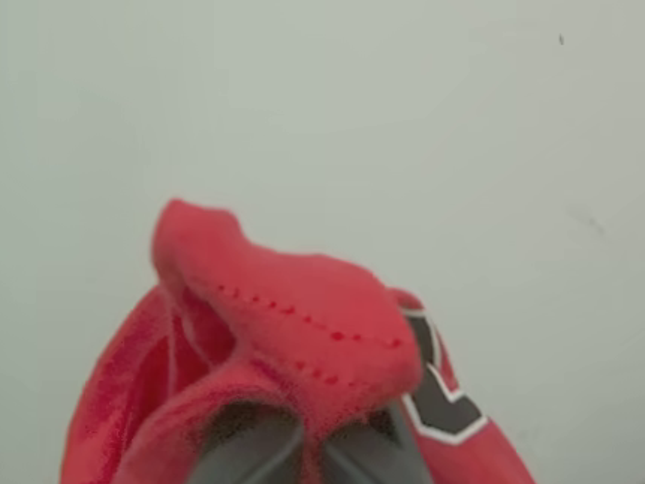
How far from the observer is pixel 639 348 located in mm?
686

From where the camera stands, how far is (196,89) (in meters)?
0.711

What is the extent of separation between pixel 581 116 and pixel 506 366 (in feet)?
0.822

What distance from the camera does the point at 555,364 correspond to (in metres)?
0.709

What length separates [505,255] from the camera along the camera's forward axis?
0.689m

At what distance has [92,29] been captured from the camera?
2.349 feet

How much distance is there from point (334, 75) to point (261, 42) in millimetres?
75

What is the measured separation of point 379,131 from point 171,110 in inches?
8.12

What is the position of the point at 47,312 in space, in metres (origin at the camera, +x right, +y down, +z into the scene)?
(-0.314, 0.080, 0.830)

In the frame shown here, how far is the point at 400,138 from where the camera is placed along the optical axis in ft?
2.232

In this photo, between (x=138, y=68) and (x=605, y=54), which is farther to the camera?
(x=138, y=68)

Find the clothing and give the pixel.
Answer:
(280, 328)

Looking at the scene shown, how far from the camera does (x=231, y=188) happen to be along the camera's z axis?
0.729 m

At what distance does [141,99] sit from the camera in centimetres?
72.7

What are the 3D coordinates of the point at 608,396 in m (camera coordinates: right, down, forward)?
(0.280, 0.151, 0.707)

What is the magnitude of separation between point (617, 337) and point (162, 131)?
1.587ft
